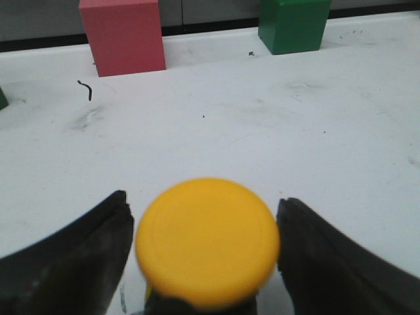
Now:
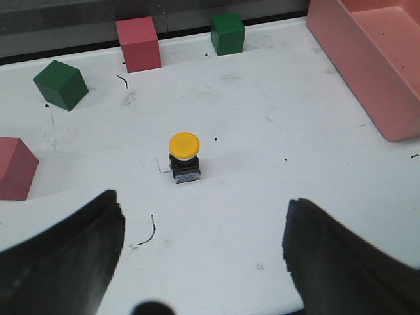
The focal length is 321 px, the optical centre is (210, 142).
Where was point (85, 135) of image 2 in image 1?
out of view
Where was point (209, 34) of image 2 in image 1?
[256, 29]
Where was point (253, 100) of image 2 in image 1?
[366, 124]
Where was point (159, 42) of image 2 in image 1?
[166, 38]
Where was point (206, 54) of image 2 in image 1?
[251, 53]
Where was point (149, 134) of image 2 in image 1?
hidden
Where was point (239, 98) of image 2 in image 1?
[331, 121]
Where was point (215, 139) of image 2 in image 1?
hidden
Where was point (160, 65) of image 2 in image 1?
[163, 67]
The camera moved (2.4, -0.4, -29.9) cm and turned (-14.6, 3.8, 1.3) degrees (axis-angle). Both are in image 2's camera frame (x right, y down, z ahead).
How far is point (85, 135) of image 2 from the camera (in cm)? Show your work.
In image 1: out of view, so can't triangulate
Depth by eye ≈ 47.7 cm
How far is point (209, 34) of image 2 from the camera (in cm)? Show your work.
In image 1: (256, 29)
Lens distortion: small
With the camera's turn undone = (256, 29) rotated by (14.6, -3.8, -1.3) degrees = (235, -74)
Disparity in y = -74 - 34 = -108 px
Pixels from centre = -74 - 142 = -216 px
Depth = (focal length * move down - pixels from centre * move ahead) / disparity = (321 * (-0.4) - (-216) * (-29.9)) / (-108) = (-128.4 - 6458.4) / (-108) = -6586.8 / (-108) = 61.0 cm
